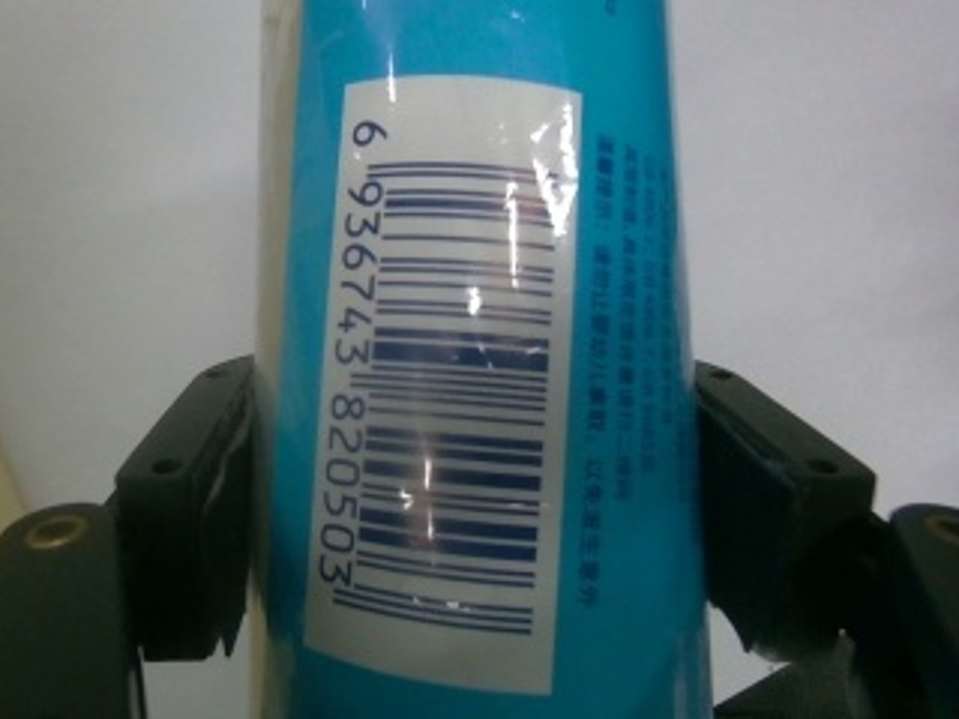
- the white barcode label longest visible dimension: 6.2 cm.
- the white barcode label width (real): 2.6 cm.
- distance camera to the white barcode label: 6.6 cm.
